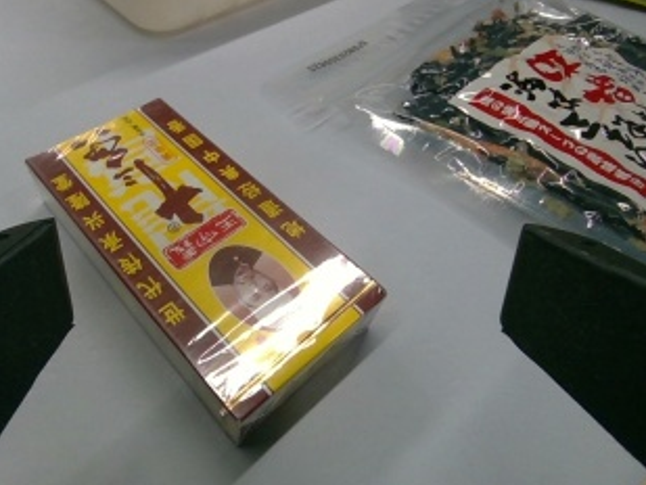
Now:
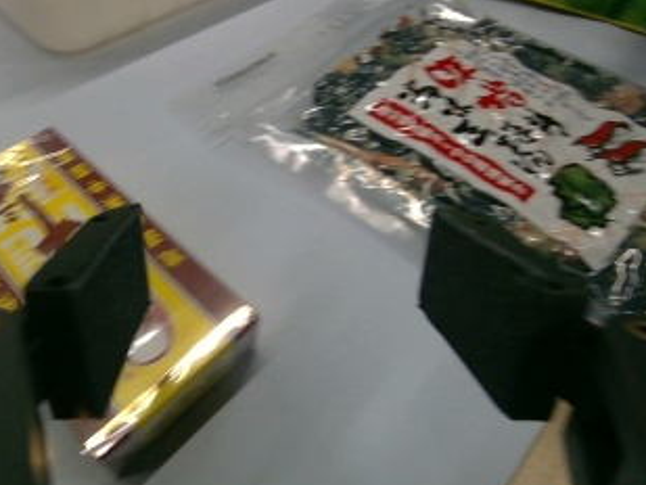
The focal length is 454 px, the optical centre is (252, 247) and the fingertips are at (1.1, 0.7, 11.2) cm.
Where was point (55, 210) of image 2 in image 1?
[172, 176]
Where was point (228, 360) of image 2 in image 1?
[351, 336]
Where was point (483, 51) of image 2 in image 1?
[585, 46]
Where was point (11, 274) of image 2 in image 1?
[136, 234]
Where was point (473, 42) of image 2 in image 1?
[572, 38]
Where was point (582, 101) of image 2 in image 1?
out of view
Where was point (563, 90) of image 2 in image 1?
out of view
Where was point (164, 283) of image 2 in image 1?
[287, 252]
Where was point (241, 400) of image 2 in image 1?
[356, 378]
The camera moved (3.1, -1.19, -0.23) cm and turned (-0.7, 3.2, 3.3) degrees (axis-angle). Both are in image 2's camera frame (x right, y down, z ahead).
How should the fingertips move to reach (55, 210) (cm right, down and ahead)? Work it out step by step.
Match in image 1: (172, 176)
Lens distortion: small
Without the rotation = (172, 176) rotated by (0.7, -3.2, -3.3) degrees = (141, 175)
Shift in x = 141 - 55 = 86 px
Pixels from centre = 141 - 252 = -111 px
Depth = (focal length * move right - pixels from centre * move ahead) / shift = (454 * 3.1 - (-111) * (-0.23)) / 86 = (1407.4 - 25.53) / 86 = 1381.87 / 86 = 16.1 cm
Right of the camera = (x - centre x) * depth / focal length = (55 - 252) * 16.1 / 454 = -7.0 cm
Down from the camera = (y - centre y) * depth / focal length = (210 - 247) * 16.1 / 454 = -1.3 cm
From the fingertips = (right, down, depth) - fingertips = (-7.0, -1.3, 16.1) - (1.1, 0.7, 11.2) = (-8.1, -2.0, 4.9) cm
If I closed now, would that point be between the fingertips? no
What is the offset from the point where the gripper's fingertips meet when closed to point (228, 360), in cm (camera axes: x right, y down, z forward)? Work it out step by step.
Match in image 1: (351, 336)
Lens distortion: small
Without the rotation = (351, 336) rotated by (0.7, -3.2, -3.3) degrees = (329, 324)
Shift in x = 329 - 228 = 101 px
Pixels from centre = 329 - 252 = 77 px
Depth = (focal length * move right - pixels from centre * move ahead) / shift = (454 * 3.1 - 77 * (-0.23)) / 101 = (1407.4 - (-17.71)) / 101 = 1425.11 / 101 = 14.1 cm
Right of the camera = (x - centre x) * depth / focal length = (228 - 252) * 14.1 / 454 = -0.7 cm
Down from the camera = (y - centre y) * depth / focal length = (360 - 247) * 14.1 / 454 = 3.5 cm
From the fingertips = (right, down, depth) - fingertips = (-0.7, 3.5, 14.1) - (1.1, 0.7, 11.2) = (-1.8, 2.8, 2.9) cm
If I closed now, would that point be between the fingertips? no
